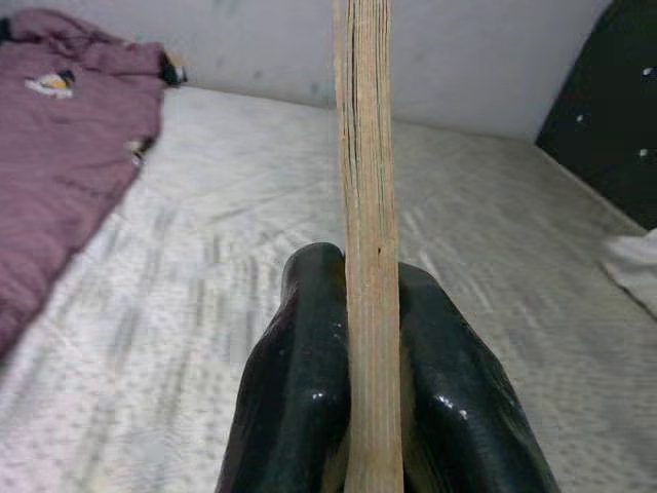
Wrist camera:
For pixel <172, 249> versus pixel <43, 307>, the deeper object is pixel <172, 249>.
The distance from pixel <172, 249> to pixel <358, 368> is 64.7 cm.
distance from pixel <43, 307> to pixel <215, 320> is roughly 20.9 cm
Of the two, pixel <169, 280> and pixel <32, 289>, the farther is pixel <169, 280>.
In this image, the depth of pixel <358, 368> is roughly 6.3 cm.
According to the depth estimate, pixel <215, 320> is 55.6 cm from the camera.
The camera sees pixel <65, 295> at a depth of 54.0 cm.
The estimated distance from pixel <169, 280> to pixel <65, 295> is 12.9 cm.
